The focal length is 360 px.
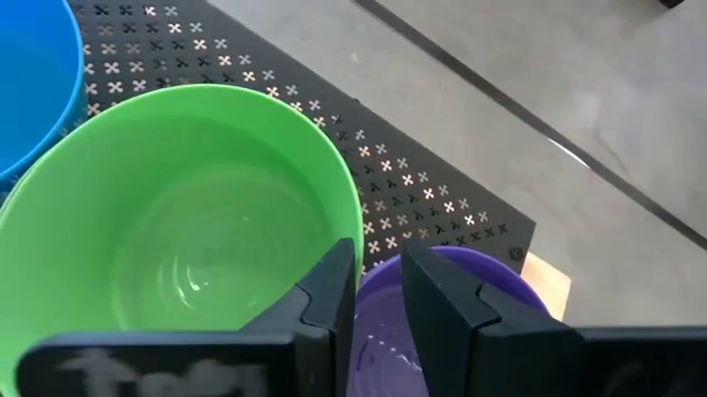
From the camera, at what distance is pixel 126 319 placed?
152 mm

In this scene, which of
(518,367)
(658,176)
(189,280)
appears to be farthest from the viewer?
(658,176)

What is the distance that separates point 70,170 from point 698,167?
283.8 centimetres

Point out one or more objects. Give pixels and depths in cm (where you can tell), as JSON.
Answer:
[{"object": "green bowl", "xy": [189, 231], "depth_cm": 16.5}, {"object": "purple bowl", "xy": [485, 274]}]

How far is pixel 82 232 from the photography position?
0.14 metres

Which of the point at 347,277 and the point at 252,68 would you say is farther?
the point at 252,68

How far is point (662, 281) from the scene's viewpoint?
1.72 meters

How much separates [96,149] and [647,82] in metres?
2.78

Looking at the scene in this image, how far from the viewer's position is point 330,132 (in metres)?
0.22

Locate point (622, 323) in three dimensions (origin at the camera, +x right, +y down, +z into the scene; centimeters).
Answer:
(120.2, 56.3, 157.3)

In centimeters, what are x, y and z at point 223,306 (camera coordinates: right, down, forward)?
(-5.8, 5.0, 16.2)

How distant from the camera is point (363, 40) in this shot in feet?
5.01

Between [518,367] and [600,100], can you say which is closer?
[518,367]

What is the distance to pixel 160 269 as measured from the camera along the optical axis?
0.528 feet

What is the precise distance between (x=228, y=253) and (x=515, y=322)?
0.14 m

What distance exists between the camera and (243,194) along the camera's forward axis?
6.52 inches

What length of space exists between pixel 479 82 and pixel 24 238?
5.902 ft

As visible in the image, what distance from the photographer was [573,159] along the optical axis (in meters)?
1.74
